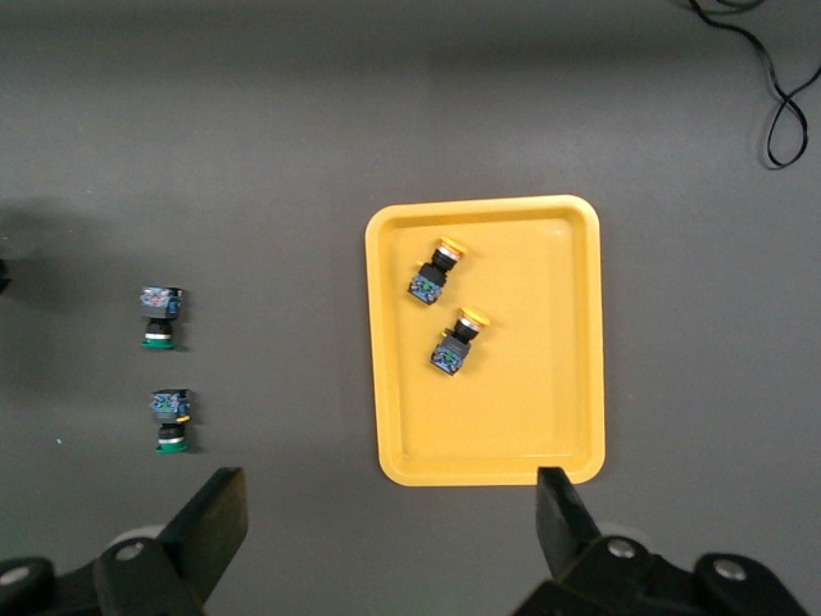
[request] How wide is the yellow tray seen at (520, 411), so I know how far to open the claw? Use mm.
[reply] 268 millimetres
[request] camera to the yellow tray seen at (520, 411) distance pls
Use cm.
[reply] 60.6 centimetres
